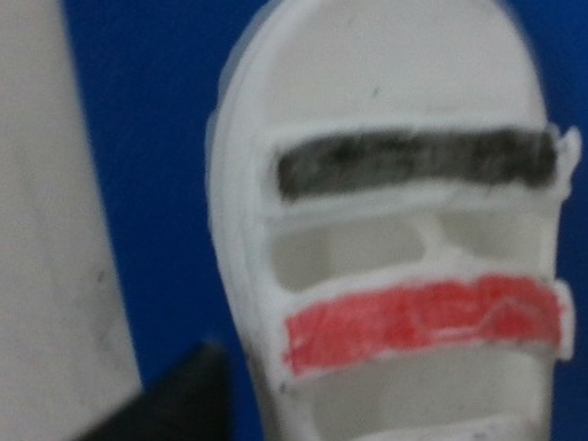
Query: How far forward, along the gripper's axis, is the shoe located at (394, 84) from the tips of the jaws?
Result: Roughly 17 mm.
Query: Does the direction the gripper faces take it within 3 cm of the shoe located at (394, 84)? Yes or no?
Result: No.
